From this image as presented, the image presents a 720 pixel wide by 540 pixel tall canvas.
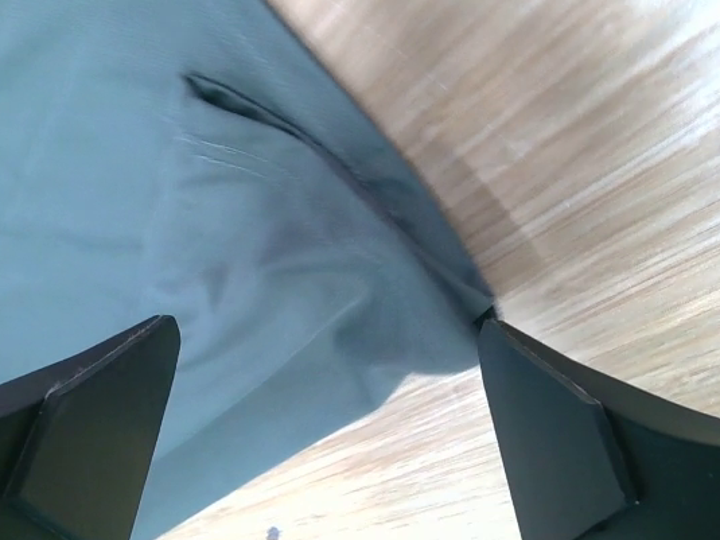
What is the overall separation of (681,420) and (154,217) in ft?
0.71

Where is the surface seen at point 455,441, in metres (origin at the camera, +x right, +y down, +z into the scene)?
(0.039, 0.070, 0.219)

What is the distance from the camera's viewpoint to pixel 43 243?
0.912ft

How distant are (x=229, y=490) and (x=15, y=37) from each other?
0.846 feet

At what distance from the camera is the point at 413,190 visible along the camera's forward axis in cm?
17.7

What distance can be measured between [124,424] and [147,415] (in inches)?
0.55

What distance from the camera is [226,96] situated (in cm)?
19.2

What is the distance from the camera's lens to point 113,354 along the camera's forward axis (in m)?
0.10

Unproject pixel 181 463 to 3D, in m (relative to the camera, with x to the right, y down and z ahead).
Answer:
(-0.108, 0.116, 0.311)

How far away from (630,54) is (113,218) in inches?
8.65

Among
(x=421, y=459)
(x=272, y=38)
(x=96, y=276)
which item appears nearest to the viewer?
(x=272, y=38)

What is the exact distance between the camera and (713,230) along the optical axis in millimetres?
148

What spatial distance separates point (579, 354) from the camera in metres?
0.18

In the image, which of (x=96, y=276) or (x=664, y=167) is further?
(x=96, y=276)

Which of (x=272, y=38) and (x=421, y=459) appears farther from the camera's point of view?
(x=421, y=459)

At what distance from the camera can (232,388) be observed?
0.26 m

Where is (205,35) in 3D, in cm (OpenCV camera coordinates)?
(-5.6, -8.4, 18.5)

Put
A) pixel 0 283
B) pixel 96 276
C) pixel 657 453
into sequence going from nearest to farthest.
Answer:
pixel 657 453 < pixel 96 276 < pixel 0 283

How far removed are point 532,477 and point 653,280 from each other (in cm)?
8.1

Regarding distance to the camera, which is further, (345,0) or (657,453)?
(345,0)

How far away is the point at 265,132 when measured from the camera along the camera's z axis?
0.19 meters

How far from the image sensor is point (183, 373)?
26.4 centimetres

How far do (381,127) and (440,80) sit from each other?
24mm
